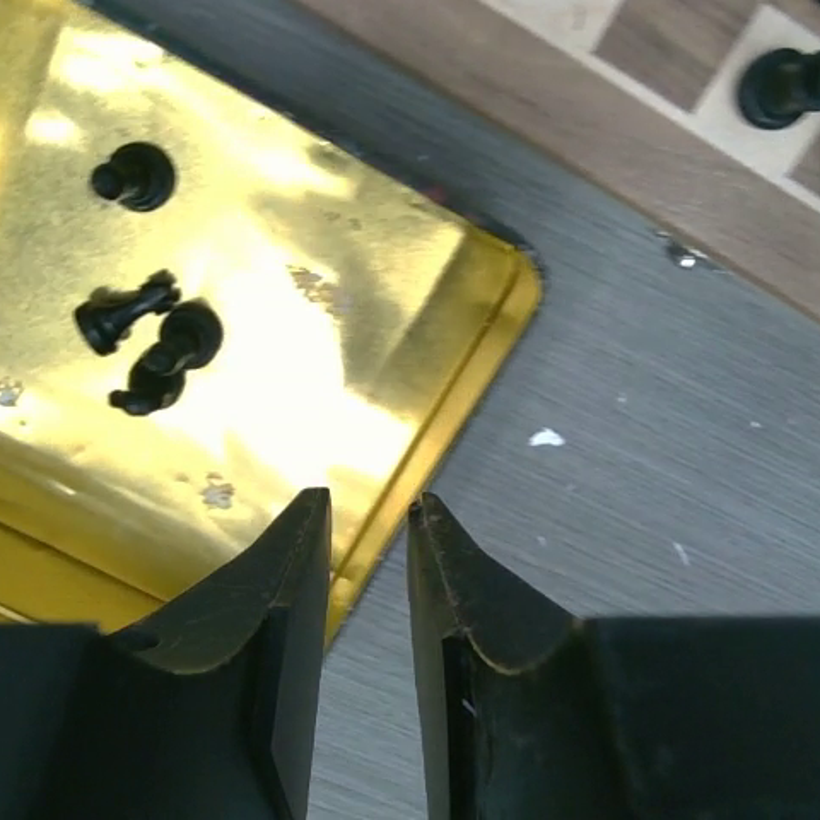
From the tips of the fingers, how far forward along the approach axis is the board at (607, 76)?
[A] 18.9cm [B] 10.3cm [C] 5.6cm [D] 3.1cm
B
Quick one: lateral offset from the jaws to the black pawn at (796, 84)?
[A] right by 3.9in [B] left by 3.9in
A
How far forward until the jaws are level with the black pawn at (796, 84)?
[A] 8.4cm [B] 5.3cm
A
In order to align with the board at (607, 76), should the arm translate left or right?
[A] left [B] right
B
